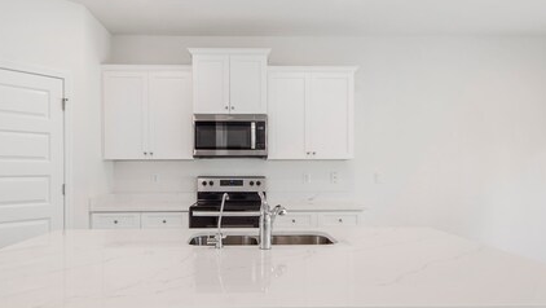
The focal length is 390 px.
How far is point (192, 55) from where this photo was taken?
12.5ft

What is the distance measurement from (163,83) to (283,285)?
3.02 metres

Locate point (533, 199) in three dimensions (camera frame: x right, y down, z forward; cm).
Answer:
(282, 50, 442)

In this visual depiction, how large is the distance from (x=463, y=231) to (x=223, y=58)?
10.3 feet

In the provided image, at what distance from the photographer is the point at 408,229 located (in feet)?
7.50

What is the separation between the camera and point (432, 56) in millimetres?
4353

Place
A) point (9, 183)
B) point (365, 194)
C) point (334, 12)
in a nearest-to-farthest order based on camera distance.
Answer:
point (9, 183) → point (334, 12) → point (365, 194)

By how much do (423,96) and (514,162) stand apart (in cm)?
122

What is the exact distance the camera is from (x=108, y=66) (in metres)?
3.73

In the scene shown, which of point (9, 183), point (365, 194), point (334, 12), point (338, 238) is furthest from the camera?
point (365, 194)

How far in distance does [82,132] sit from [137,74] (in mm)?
805

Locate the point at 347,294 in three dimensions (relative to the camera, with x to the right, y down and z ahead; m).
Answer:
(0.21, 0.41, 1.16)

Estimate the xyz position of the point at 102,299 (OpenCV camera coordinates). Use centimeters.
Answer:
(-48, 41, 107)

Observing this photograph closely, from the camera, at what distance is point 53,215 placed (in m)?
3.10

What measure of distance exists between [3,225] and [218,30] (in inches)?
102

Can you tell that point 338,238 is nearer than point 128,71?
Yes

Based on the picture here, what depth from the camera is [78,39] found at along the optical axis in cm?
328

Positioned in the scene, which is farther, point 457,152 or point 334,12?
point 457,152

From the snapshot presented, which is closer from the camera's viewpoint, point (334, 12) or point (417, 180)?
point (334, 12)

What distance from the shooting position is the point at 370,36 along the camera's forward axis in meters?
4.30

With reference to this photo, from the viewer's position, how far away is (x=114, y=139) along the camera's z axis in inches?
148

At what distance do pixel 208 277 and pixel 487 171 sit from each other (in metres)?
3.99

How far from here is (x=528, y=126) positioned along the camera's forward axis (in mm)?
4410
